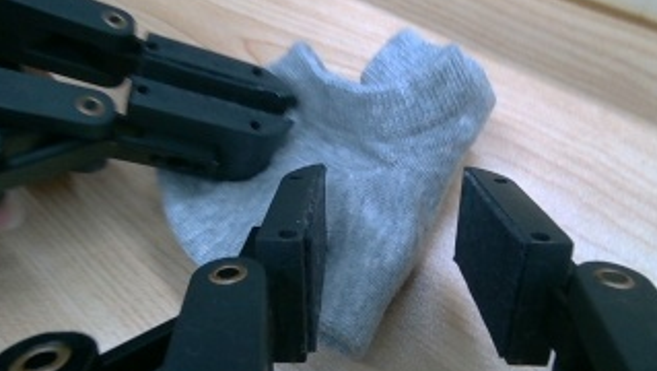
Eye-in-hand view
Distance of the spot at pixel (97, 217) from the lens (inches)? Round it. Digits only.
6
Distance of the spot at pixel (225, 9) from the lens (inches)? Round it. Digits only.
8
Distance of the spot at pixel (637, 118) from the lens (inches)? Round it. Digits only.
5
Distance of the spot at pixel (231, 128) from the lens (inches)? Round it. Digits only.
4
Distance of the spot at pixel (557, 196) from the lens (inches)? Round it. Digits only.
5
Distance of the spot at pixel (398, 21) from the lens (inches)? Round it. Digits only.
7
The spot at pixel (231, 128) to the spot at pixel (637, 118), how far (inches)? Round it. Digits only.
5
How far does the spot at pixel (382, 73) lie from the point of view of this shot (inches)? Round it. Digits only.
4
